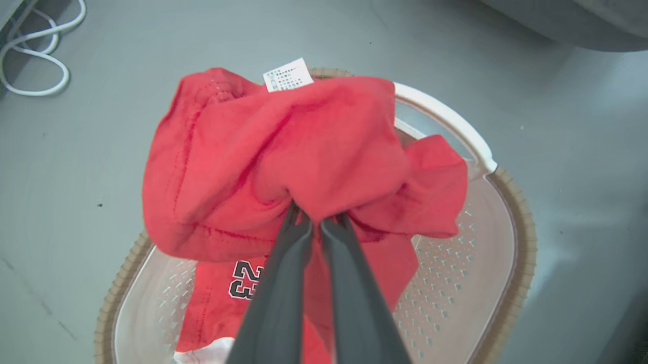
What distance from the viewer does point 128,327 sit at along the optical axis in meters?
0.186

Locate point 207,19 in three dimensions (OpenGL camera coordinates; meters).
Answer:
(-0.182, 0.244, -0.381)

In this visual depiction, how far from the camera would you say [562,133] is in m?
0.316

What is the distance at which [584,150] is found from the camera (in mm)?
311

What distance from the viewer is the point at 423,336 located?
20.2 cm

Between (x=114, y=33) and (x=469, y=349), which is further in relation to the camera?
(x=114, y=33)

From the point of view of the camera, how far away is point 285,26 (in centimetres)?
36.9

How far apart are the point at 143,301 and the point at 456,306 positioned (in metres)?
0.253

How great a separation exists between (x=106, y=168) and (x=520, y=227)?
0.501 meters

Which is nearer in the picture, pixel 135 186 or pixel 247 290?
pixel 247 290

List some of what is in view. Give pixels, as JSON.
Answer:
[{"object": "white tag", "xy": [287, 74]}, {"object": "red tagged garment", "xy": [283, 152]}]

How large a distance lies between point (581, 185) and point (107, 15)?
29.88 inches

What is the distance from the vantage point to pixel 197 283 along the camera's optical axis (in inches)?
9.87

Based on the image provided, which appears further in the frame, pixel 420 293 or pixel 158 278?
pixel 420 293

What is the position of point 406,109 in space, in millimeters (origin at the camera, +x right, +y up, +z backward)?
(58, 45, -174)

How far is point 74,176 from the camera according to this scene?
361 mm

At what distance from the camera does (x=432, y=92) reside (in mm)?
338

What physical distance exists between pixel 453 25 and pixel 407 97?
0.282 meters
